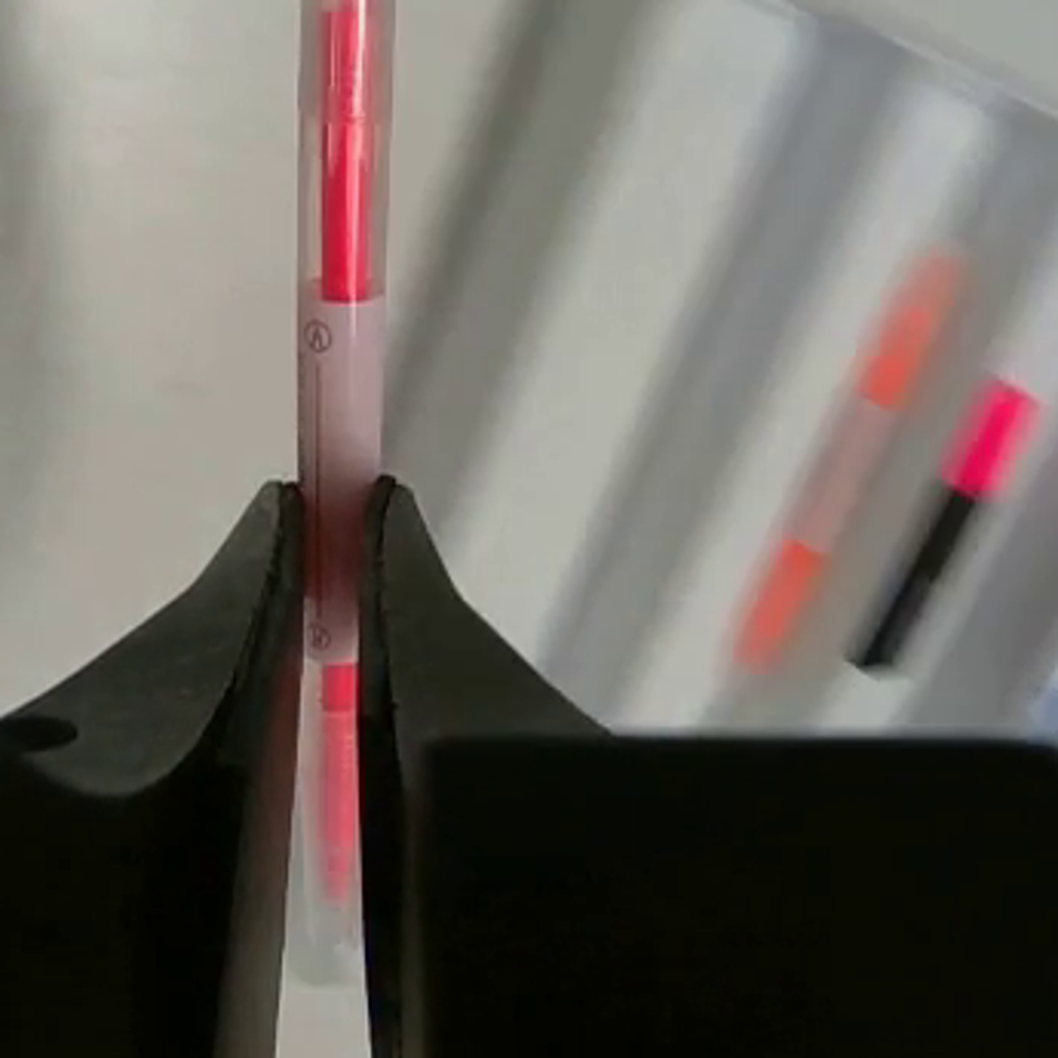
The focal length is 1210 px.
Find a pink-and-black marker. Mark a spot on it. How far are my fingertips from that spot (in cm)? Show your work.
Where the fingertips would meet: at (339, 507), depth ≈ 14.9 cm
Pink-and-black marker: at (998, 424), depth ≈ 38.2 cm
Ahead = object depth - fingertip depth = 38.2 - 14.9 = 23.3 cm
Right of the fingertips ≈ 20.1 cm
Down from the fingertips ≈ 0.0 cm
Distance = sqrt(ahead^2 + right^2 + down^2) = sqrt(23.3^2 + 20.1^2 + 0.0^2) = 30.8 cm
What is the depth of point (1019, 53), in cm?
32.1
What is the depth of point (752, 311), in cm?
31.2
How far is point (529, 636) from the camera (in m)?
0.33
